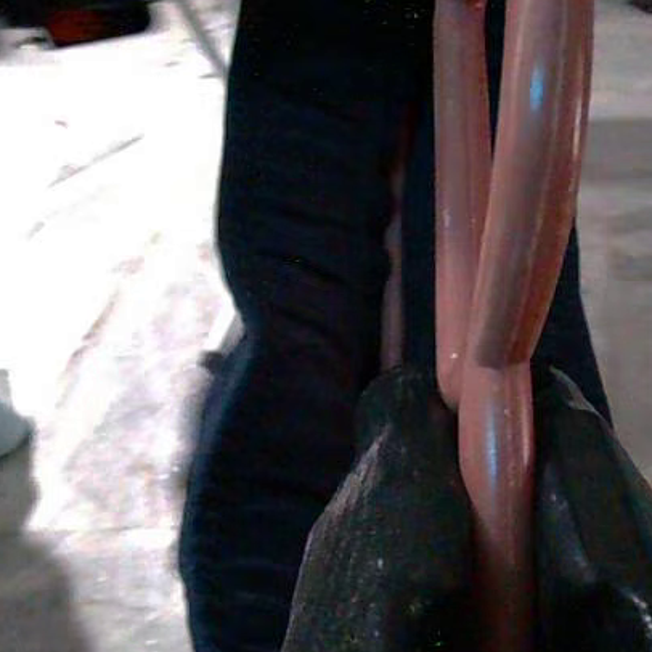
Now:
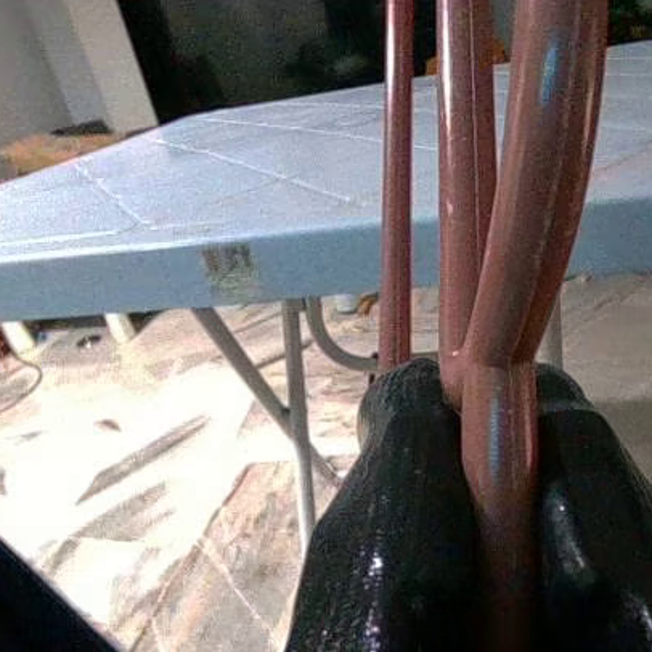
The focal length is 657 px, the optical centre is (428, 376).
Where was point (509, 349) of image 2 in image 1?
on the gripper
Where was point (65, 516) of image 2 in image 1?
[30, 202]
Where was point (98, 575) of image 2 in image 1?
[69, 249]
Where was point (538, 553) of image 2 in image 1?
on the gripper
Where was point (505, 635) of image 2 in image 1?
on the gripper
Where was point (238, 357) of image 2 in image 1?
[181, 4]
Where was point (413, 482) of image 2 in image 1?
on the gripper
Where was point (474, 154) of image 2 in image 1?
moved
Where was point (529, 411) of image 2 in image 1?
on the gripper
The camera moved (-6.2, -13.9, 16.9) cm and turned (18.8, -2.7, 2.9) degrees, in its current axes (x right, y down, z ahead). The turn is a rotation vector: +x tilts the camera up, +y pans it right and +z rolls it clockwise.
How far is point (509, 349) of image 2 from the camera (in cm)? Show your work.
In image 1: it moves with the camera, so can't triangulate
Depth by eye ≈ 6.7 cm
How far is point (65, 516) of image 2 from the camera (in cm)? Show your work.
In image 1: (30, 202)
Lens distortion: small
With the camera's turn undone = (30, 202) rotated by (-18.8, 2.7, -2.9) degrees = (78, 442)
Parallax in y = 442 - 516 = -74 px
Pixels from centre = 442 - 376 = 66 px
Depth = (focal length × move down - pixels from centre × move ahead) / parallax = (657 × (-13.9) - 66 × 16.9) / (-74) = (-9132.3 - 1115.4) / (-74) = -10247.7 / (-74) = 138.5 cm
